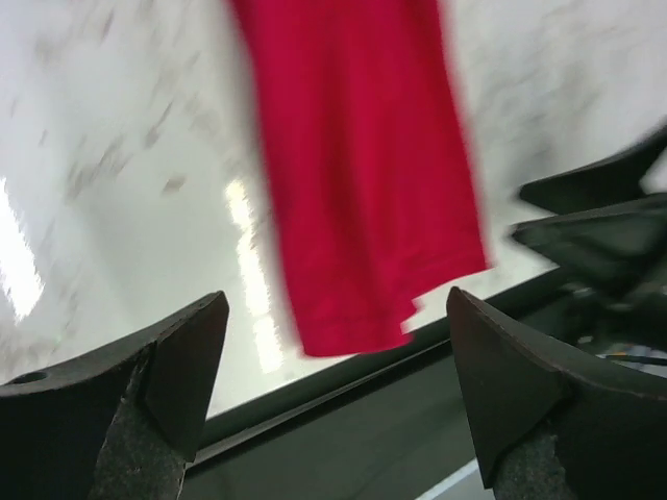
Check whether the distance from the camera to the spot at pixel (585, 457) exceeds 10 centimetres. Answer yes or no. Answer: no
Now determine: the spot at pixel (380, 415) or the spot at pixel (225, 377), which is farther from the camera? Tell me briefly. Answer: The spot at pixel (380, 415) is the farther one.
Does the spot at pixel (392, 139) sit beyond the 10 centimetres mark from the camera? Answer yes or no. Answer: yes
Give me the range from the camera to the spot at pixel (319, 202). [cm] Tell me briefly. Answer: Somewhere near 24.1 centimetres.
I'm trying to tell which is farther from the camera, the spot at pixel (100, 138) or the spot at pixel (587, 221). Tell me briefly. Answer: The farther one is the spot at pixel (587, 221).
